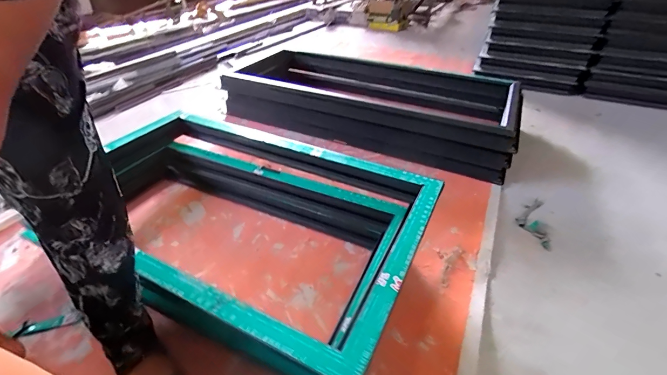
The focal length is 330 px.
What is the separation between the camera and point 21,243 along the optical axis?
962 mm

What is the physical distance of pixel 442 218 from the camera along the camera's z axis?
1.048 metres

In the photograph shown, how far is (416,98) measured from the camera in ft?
5.675

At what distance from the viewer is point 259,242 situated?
0.975m

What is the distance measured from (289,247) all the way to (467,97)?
1.135 meters

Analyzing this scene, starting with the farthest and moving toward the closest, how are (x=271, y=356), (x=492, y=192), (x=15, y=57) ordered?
(x=492, y=192)
(x=271, y=356)
(x=15, y=57)

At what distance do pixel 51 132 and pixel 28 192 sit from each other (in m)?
0.077

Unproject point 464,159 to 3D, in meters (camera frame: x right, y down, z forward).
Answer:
(0.488, -0.104, 1.239)

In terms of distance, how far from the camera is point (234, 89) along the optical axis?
1.610 m

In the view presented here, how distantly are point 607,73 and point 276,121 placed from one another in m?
1.695

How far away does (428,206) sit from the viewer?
2.647ft

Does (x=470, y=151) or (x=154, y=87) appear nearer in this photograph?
(x=470, y=151)

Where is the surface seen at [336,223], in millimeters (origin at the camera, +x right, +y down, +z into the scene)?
(9, 108, 983)

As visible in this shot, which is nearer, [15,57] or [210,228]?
[15,57]

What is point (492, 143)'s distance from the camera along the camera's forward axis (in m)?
1.153

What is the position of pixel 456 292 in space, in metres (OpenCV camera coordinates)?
(0.307, 0.262, 0.832)

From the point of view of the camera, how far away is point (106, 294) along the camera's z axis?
546 mm

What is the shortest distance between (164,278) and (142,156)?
0.738m

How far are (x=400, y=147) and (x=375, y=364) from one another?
0.863 m

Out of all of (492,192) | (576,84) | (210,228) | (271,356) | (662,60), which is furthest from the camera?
(576,84)

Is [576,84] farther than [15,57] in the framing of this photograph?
Yes

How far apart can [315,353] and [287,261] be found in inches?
16.71

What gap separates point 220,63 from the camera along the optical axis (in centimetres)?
232.1
